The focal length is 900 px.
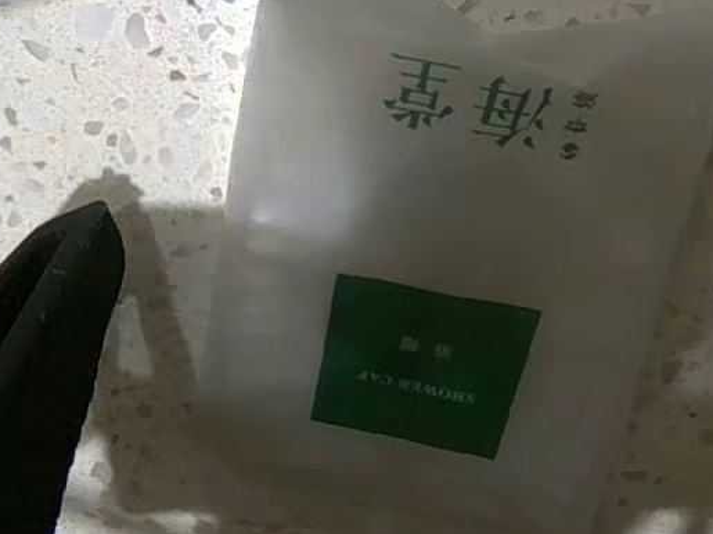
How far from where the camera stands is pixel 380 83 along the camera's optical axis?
122 millimetres

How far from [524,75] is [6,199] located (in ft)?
0.256

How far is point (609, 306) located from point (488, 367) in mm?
20

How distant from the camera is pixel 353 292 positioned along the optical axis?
0.433 feet

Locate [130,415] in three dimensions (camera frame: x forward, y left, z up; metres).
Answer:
(0.150, 0.037, -0.025)

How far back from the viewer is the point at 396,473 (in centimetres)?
14.5

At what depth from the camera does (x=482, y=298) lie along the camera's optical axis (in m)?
0.131

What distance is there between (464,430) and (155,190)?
60 mm

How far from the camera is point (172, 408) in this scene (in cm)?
14.9

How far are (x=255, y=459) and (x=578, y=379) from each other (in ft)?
0.177

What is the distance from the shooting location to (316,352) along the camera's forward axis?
13.7cm

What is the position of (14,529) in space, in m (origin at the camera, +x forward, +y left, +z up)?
(0.092, 0.035, -0.027)

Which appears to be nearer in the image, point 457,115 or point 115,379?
point 457,115

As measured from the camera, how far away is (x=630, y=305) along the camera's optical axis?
5.25 inches

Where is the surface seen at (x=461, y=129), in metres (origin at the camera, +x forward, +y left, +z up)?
(0.122, -0.014, 0.019)

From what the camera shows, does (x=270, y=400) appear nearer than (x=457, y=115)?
No

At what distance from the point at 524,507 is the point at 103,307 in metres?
0.074

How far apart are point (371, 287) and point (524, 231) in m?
0.023

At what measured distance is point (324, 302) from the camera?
5.25 inches

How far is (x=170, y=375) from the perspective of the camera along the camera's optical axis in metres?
0.147
